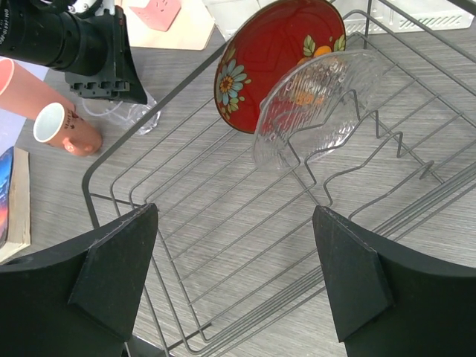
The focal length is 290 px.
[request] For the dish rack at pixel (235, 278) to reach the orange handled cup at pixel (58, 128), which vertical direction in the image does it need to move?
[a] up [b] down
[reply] a
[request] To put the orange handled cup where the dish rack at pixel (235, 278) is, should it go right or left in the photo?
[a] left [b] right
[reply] b
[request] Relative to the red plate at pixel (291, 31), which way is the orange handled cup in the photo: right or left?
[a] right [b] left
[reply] b
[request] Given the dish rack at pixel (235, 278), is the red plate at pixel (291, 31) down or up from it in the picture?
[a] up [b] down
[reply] a
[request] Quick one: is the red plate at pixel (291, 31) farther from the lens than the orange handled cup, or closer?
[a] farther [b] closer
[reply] b
